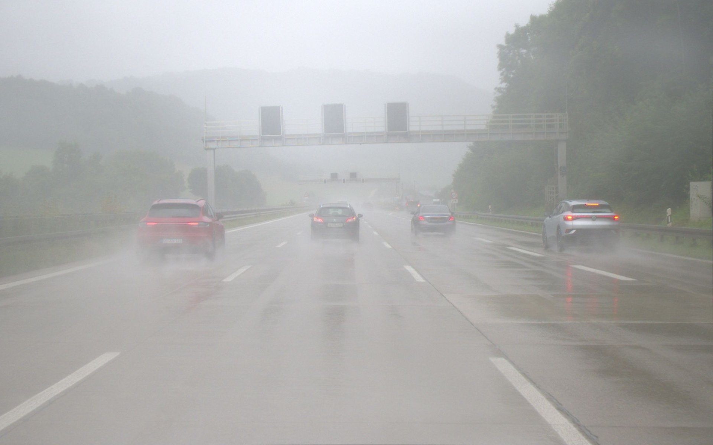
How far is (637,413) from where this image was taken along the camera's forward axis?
9.36 m

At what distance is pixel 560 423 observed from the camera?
29.8 feet

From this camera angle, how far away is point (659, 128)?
56.4m

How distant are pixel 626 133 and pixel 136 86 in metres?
38.0

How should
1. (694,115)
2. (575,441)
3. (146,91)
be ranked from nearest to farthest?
1. (575,441)
2. (146,91)
3. (694,115)

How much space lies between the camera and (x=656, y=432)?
8637 mm

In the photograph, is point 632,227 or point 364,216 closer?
point 632,227

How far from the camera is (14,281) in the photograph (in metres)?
27.3

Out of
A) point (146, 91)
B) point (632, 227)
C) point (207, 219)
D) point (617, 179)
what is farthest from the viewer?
point (617, 179)

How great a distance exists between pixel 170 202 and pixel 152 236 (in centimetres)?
84

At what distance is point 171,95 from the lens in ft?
91.8

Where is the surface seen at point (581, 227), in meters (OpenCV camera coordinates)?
(6.65, 0.27, 37.20)

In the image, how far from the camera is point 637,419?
9.19 m

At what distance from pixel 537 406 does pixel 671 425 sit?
3.70 feet

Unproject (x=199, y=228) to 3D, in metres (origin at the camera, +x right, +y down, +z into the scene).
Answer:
(-3.66, 0.25, 30.20)

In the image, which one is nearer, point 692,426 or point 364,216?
point 692,426

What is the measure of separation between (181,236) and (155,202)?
221 cm

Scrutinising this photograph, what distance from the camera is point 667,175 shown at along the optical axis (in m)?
55.4

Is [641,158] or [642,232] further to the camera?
[641,158]

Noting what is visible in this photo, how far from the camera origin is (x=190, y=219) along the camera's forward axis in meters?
30.2

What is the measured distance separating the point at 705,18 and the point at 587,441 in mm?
21072

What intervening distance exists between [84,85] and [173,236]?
173 inches

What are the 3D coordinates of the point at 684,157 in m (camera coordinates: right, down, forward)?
(14.30, -2.58, 55.02)
